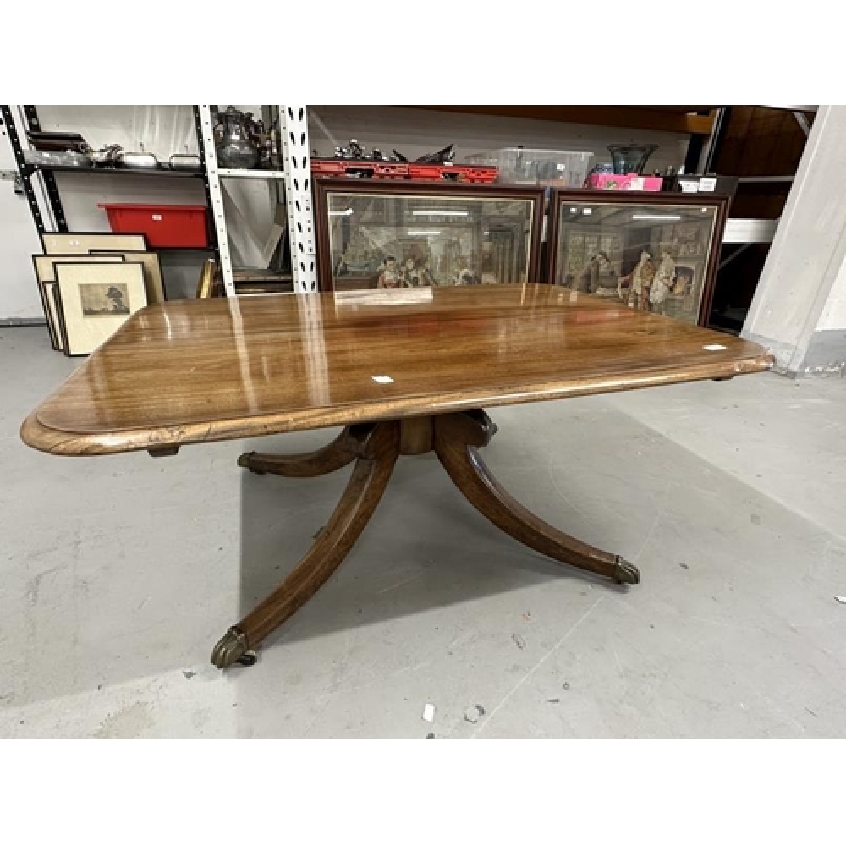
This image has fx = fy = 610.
[INFO] spatial distance pixel (412, 142) to the framed picture leaning on shelf at pixel (425, 234): 0.6 metres
[INFO] Distance (the clear plastic storage box at pixel (537, 166), the red box at pixel (161, 224)): 1.7 metres
[INFO] the clear plastic storage box at pixel (537, 166) z distance from camera: 2.7 metres
[INFO] farther one between the red box at pixel (161, 224) and pixel (178, 520): The red box at pixel (161, 224)
